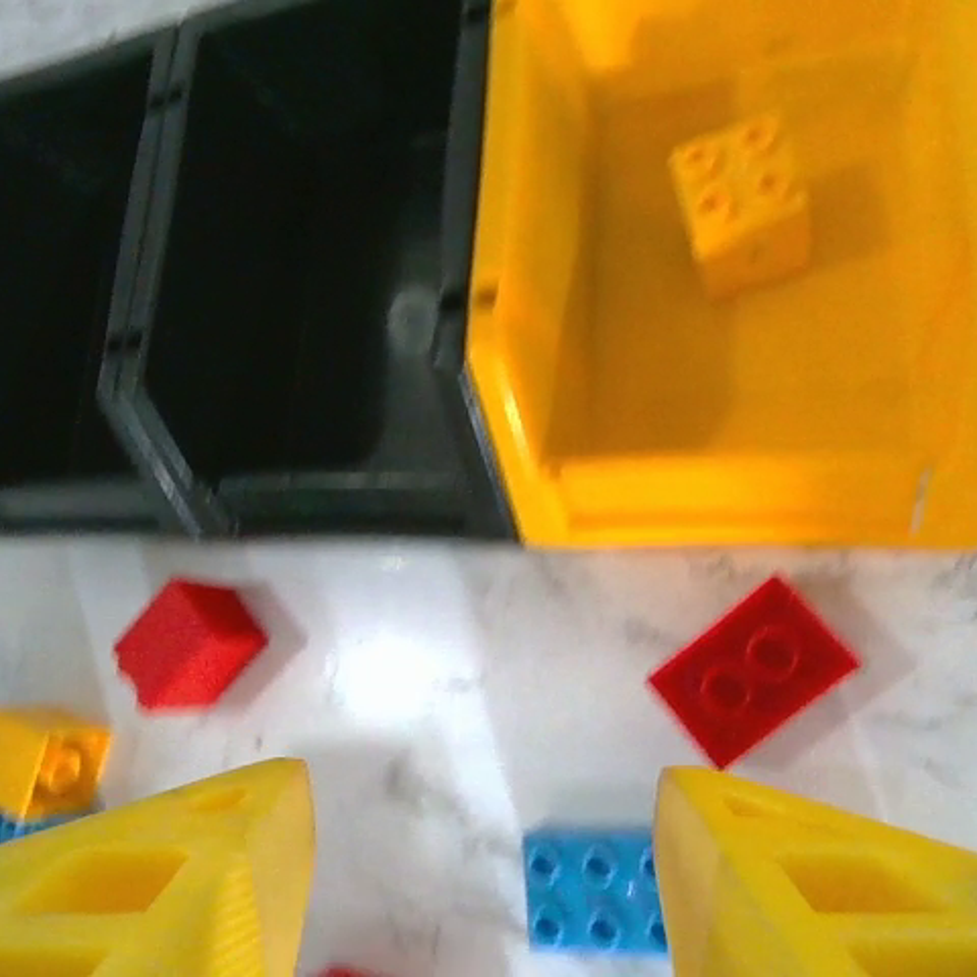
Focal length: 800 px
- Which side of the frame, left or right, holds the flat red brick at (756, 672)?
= right
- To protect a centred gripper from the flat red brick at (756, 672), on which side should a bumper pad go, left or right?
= right
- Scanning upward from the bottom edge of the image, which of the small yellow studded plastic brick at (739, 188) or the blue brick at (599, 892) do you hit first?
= the blue brick
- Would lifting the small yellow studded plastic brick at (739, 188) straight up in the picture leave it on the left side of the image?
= no
